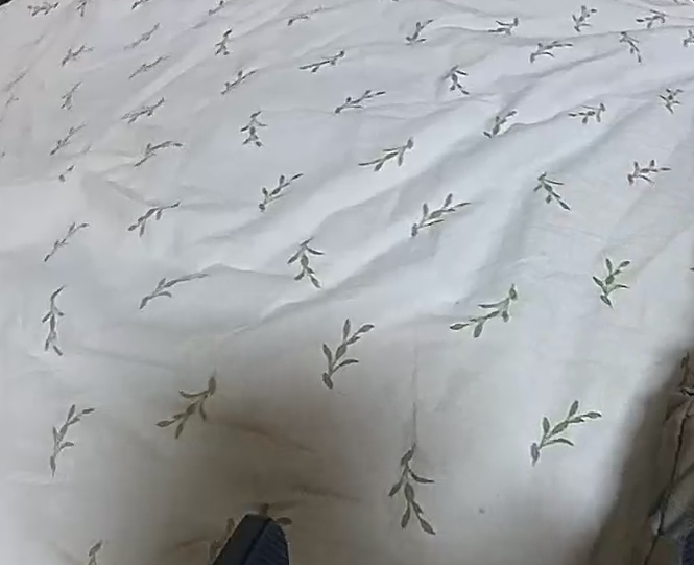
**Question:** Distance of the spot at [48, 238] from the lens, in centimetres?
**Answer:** 27.8 centimetres, roughly.

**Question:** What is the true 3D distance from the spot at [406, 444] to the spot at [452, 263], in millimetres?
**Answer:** It's about 75 millimetres.

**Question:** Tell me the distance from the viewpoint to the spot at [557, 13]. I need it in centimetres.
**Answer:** The spot at [557, 13] sits about 36.0 centimetres away.

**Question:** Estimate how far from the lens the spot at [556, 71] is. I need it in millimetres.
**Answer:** It's 318 millimetres away.

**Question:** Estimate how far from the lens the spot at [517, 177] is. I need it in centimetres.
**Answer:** I'd say 26.6 centimetres.

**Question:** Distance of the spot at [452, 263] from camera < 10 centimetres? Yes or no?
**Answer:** no

